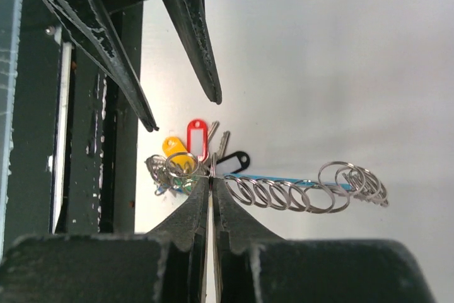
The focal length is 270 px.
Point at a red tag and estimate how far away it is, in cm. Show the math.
Pixel: (197, 127)
Edge pixels: (197, 119), (197, 157)
Size in the image = 157 - 119 = 38 px
Real size: about 4.2 cm
Distance from the camera = focal length * real size / size in the image = 270 * 4.2 / 38 = 29.8 cm
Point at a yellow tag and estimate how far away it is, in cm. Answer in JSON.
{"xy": [173, 145], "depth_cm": 30.2}
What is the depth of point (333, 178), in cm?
28.2
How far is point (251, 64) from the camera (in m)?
0.30
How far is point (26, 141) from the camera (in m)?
0.32
